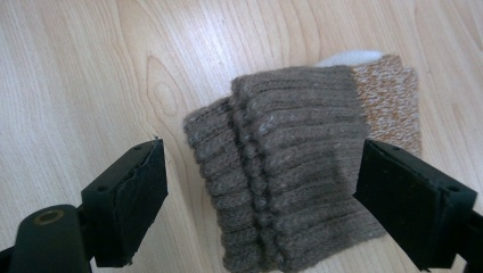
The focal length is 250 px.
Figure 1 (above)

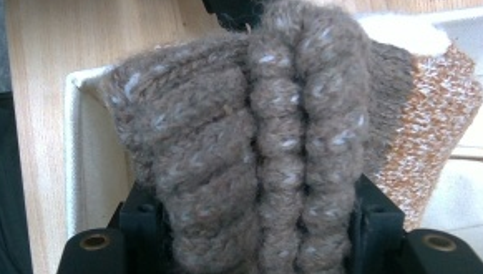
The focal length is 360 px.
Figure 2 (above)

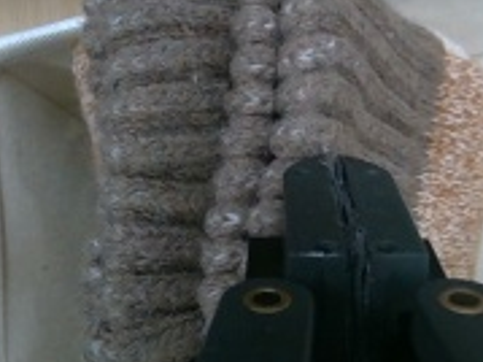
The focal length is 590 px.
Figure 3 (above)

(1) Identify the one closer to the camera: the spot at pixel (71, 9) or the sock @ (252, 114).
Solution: The sock @ (252, 114), it seems.
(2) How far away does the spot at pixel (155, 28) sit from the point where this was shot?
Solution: That's 113 mm.
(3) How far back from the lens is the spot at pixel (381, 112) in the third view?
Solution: The depth is 132 mm.
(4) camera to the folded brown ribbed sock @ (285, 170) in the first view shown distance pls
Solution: The folded brown ribbed sock @ (285, 170) in the first view shown sits about 95 mm away.
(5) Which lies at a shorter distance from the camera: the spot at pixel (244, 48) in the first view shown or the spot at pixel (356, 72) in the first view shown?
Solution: Pretty sure it's the spot at pixel (356, 72) in the first view shown.
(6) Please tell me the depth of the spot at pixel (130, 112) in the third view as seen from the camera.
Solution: The spot at pixel (130, 112) in the third view sits about 110 mm away.
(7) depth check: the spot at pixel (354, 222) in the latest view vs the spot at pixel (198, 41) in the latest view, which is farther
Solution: The spot at pixel (198, 41) in the latest view is farther.
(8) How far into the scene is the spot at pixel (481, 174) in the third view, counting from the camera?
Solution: Somewhere near 167 mm.
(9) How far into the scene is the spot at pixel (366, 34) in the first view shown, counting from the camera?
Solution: Its depth is about 203 mm.
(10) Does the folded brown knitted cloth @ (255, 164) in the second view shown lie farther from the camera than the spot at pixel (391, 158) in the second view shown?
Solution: No.
